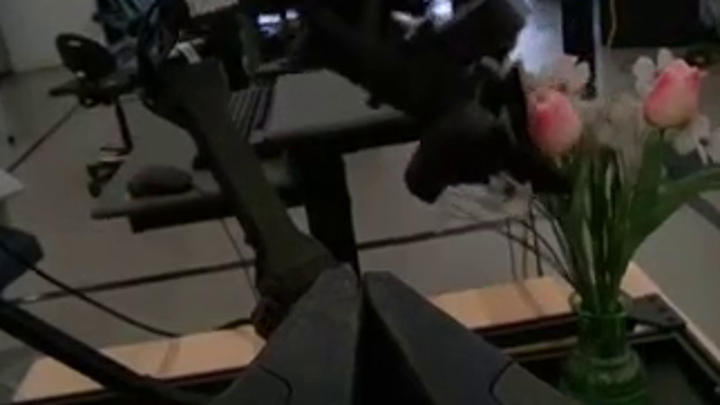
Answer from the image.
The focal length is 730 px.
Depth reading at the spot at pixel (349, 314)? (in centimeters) ~8.8 cm
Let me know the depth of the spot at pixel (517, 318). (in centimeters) ~82.5 cm
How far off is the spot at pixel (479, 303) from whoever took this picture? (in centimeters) ~87.4 cm
